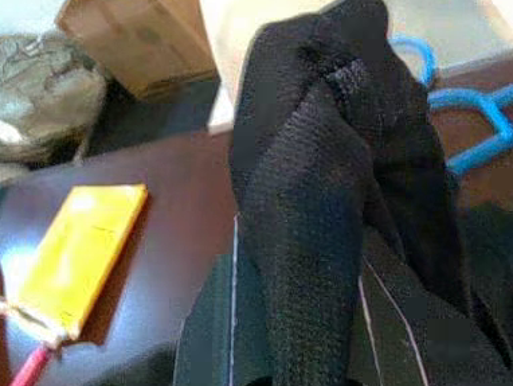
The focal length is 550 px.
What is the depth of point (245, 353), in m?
0.063
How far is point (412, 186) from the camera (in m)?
0.120
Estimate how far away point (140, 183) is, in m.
0.529
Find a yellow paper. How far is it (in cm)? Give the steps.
Pixel: (86, 237)
Edge pixels: (43, 322), (110, 187)
Span in the image = sqrt((110 - 43)^2 + (322 - 187)^2) = 151 px
Actual span: about 13.8 cm
Distance from the camera = focal length * actual span / span in the image = 550 * 13.8 / 151 = 50.3 cm
